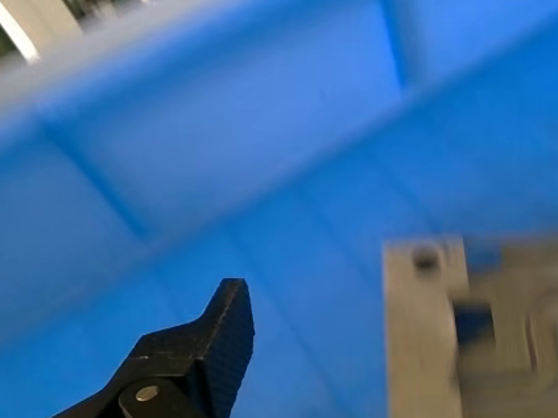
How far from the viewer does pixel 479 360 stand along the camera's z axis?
0.206 meters

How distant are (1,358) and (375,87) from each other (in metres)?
0.225

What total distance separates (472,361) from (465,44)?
184 millimetres

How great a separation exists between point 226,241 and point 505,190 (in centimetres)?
14.1

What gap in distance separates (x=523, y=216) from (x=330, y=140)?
0.110 m

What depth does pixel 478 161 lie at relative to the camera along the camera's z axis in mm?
281

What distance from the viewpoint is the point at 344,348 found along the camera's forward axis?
23.6cm

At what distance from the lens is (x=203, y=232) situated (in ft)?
1.011

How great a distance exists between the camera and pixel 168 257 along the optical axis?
303mm

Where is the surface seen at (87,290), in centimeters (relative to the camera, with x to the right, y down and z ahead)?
(-9.2, 4.1, 30.4)

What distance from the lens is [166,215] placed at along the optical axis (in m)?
0.294

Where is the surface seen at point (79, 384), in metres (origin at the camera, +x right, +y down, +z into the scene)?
(-0.087, 0.079, 0.271)

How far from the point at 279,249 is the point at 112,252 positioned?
7.9 cm

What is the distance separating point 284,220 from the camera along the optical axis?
295 mm

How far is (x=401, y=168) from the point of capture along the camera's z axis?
29.4 centimetres

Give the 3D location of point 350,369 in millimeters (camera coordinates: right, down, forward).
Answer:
(29, 66, 229)

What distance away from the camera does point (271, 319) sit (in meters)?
0.259
